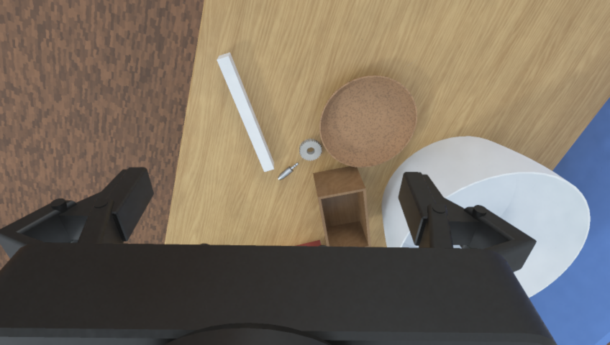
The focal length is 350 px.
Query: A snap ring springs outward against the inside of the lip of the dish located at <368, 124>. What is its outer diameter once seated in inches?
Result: 5
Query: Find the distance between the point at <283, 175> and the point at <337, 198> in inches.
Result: 4
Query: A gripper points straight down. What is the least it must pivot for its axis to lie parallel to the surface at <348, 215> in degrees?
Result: 90
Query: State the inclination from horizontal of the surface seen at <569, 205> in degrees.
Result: 85
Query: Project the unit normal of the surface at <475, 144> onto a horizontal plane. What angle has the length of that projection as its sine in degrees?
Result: 80
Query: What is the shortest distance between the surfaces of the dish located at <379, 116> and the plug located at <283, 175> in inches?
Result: 2
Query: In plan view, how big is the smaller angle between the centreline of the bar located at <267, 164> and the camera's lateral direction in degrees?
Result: 74
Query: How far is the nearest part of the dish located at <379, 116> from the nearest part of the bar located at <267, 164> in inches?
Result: 3
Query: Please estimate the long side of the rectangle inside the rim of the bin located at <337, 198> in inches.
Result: 4
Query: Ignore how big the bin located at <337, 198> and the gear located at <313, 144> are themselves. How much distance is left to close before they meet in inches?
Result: 1
